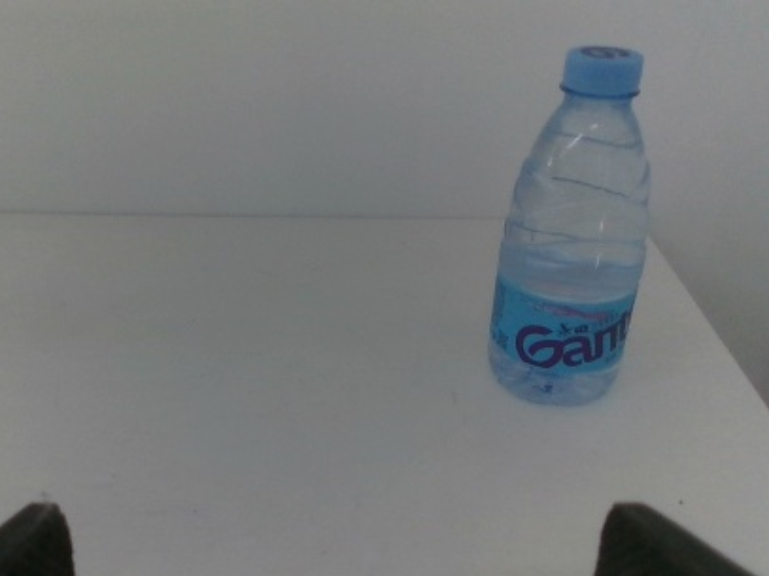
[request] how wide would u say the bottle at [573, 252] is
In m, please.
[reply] around 0.062 m
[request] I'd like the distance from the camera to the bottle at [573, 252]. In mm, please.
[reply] around 389 mm
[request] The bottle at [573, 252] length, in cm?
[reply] around 16.6 cm
